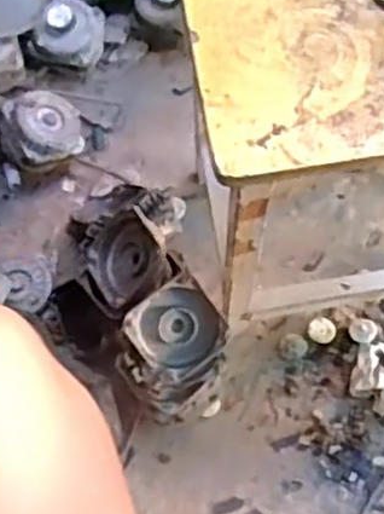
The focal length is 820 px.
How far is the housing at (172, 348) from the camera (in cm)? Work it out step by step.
Edge pixels: (176, 277), (175, 422)
Physical span ≈ 14.4 cm
Apparent span = √((176 - 175)² + (422 - 277)²) = 145 px
Depth = focal length · physical span / apparent span = 820 · 14.4 / 145 = 81.4 cm
